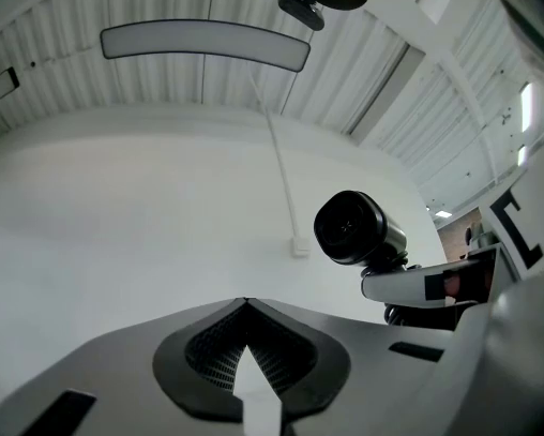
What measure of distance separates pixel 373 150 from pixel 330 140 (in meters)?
0.721

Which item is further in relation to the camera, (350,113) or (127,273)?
(350,113)

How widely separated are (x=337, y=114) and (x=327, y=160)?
63.0cm

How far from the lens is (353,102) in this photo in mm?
1285

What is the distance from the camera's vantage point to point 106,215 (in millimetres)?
503

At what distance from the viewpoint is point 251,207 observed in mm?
778

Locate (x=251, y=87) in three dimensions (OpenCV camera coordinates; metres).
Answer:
(-0.135, -1.059, 1.089)

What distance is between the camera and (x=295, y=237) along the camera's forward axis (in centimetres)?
73.6

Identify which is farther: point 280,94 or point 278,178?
point 280,94

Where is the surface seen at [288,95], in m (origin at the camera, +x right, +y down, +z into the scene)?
(0.172, -1.042, 1.202)

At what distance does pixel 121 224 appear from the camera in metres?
0.518

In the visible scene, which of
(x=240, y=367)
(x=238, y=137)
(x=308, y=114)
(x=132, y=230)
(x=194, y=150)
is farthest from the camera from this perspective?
(x=308, y=114)

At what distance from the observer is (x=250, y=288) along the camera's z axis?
0.602 metres

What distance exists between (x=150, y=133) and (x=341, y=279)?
55.70 inches

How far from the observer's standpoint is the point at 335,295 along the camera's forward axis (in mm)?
716

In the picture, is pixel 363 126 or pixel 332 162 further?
pixel 363 126

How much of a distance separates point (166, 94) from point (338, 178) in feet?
5.032

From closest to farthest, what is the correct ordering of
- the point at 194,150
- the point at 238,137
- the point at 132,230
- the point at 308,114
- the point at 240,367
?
the point at 240,367, the point at 132,230, the point at 194,150, the point at 238,137, the point at 308,114

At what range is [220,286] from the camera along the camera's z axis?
56.6 cm

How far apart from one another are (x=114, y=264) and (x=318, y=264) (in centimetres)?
89.5

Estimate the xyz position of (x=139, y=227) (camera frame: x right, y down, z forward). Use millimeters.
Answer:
(-555, 42, 546)

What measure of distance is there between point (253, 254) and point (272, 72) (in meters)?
1.329

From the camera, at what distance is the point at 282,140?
1.140 metres
